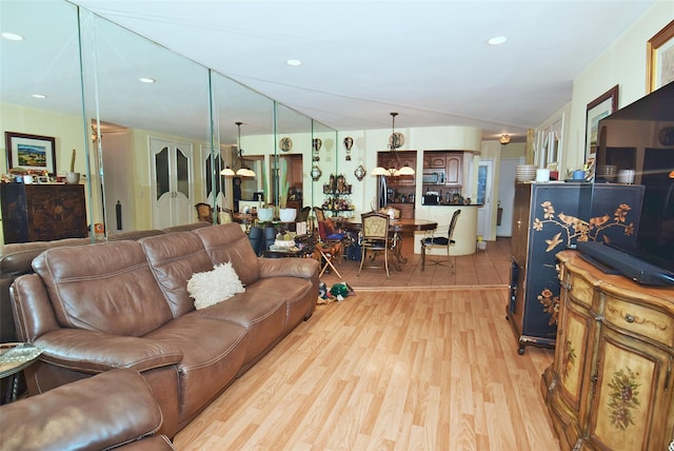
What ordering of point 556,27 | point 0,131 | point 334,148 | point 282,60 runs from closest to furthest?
1. point 0,131
2. point 556,27
3. point 282,60
4. point 334,148

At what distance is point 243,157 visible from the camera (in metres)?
4.99

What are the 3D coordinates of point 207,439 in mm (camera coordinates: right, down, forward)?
(-702, 1166, 1903)

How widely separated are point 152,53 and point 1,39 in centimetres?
100

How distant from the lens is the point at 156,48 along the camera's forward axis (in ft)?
9.85

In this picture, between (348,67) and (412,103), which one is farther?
(412,103)

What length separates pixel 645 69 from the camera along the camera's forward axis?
2311 mm

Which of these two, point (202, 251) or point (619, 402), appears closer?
point (619, 402)

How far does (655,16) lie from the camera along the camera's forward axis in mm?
2178

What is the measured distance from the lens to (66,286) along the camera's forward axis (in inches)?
75.8

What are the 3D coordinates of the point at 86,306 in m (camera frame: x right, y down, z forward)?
(-1.40, 0.45, 1.96)

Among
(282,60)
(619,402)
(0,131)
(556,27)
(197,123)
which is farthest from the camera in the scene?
(197,123)

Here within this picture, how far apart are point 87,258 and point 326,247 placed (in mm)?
3534

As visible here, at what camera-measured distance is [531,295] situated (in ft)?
9.31

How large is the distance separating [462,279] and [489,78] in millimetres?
2765

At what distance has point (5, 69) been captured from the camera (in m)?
2.21

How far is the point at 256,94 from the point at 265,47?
5.53 ft

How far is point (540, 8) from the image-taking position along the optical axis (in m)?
2.24

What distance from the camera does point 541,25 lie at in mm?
2480

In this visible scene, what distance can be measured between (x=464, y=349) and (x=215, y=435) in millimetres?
2053

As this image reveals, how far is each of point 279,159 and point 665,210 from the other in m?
5.18

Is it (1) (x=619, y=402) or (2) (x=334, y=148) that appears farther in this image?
(2) (x=334, y=148)

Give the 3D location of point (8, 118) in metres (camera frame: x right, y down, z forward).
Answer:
(-2.04, -0.66, 2.18)
